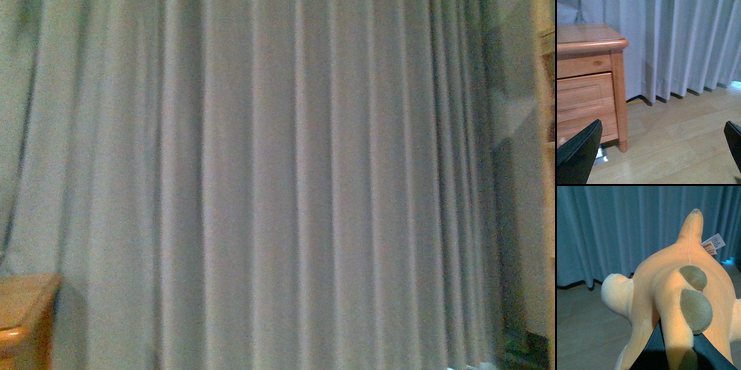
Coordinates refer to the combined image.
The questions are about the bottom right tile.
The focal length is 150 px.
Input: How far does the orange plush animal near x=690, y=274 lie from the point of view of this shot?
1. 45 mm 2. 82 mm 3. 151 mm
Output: 2. 82 mm
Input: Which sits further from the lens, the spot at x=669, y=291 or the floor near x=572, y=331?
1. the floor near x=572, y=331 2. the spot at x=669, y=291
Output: 1. the floor near x=572, y=331
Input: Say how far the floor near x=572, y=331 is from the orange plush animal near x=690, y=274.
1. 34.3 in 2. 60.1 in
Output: 1. 34.3 in
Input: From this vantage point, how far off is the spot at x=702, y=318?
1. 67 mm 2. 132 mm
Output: 1. 67 mm
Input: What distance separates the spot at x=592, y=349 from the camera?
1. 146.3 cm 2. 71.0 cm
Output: 2. 71.0 cm
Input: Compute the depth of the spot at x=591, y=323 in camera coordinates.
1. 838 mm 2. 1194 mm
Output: 1. 838 mm
